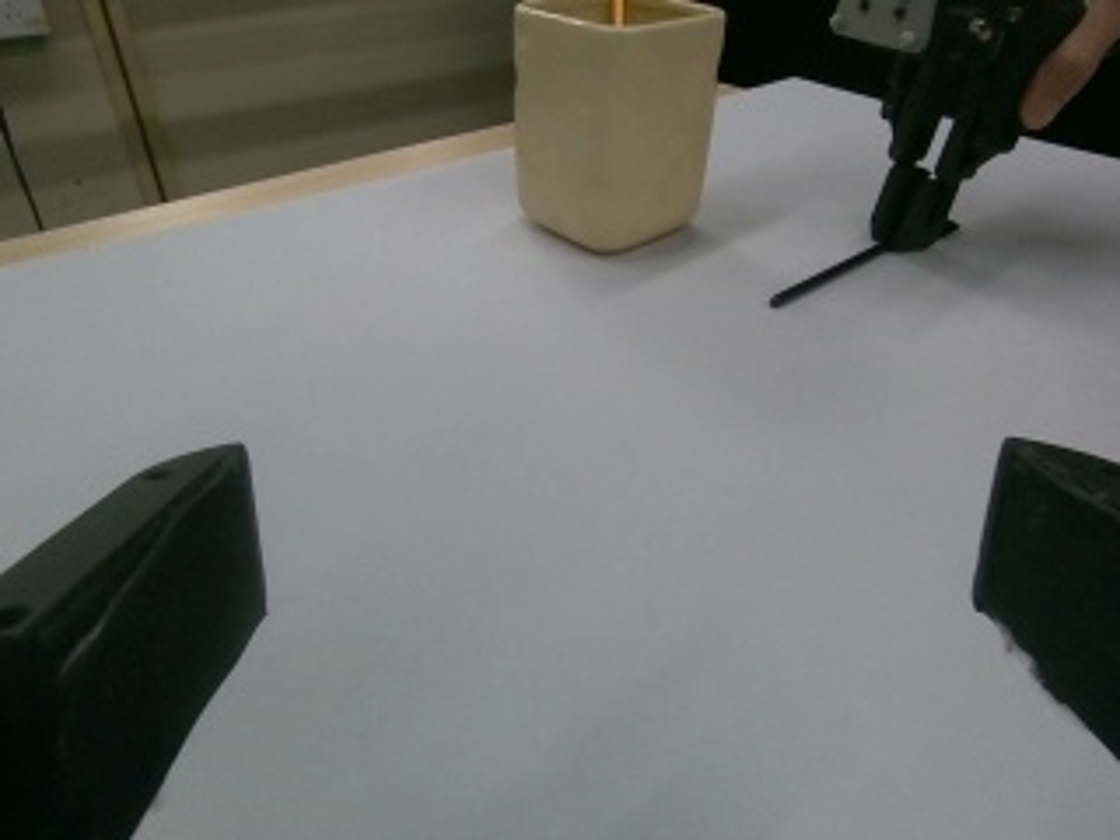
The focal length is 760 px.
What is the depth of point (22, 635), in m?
0.055
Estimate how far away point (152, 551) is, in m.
0.069
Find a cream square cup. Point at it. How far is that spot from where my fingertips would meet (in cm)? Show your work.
Where the fingertips would meet: pixel (608, 470), depth ≈ 11.4 cm
Cream square cup: pixel (617, 82), depth ≈ 34.1 cm
Ahead = object depth - fingertip depth = 34.1 - 11.4 = 22.7 cm
Right of the fingertips ≈ 2.4 cm
Down from the fingertips ≈ -15.9 cm
Straight-line distance = √(ahead² + right² + down²) = √(22.7² + 2.4² + (-15.9)²) = 27.8 cm
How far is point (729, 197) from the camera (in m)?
0.463
